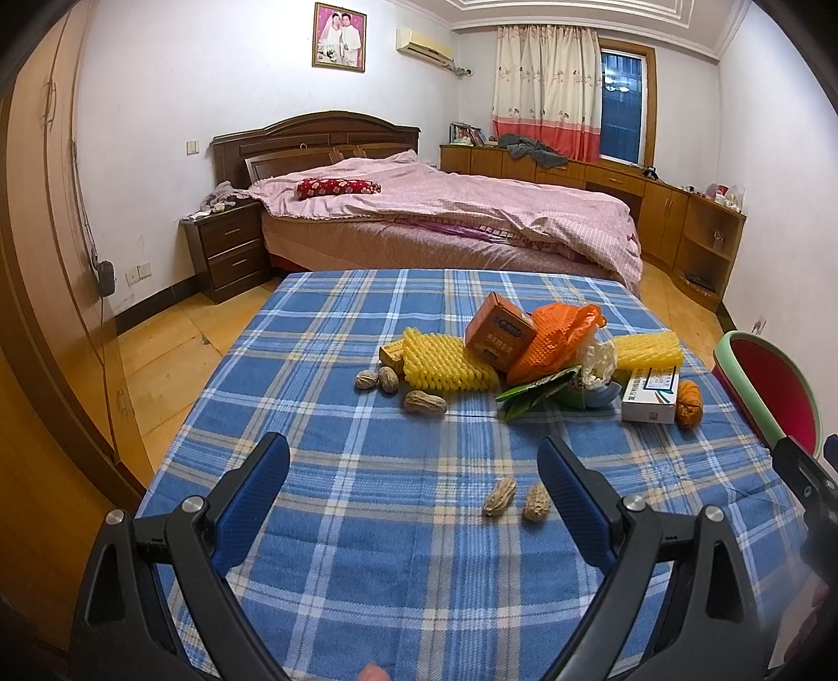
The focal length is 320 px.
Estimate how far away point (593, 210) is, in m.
1.279
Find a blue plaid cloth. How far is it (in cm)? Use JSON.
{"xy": [376, 557], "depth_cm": 15.1}
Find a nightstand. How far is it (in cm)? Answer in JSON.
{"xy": [228, 251], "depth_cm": 154.5}
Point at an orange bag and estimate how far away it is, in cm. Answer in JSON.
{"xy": [563, 325], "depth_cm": 24.1}
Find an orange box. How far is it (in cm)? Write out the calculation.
Position in the image: (498, 334)
Edges: (481, 358), (517, 307)
Size in pixels = √((517 − 481)² + (358 − 307)²) = 62 px
Real size ≈ 5.3 cm
Distance = focal length × real size / size in pixels = 320 × 5.3 / 62 = 27.4 cm
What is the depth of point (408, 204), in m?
1.183
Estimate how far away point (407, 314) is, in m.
0.375
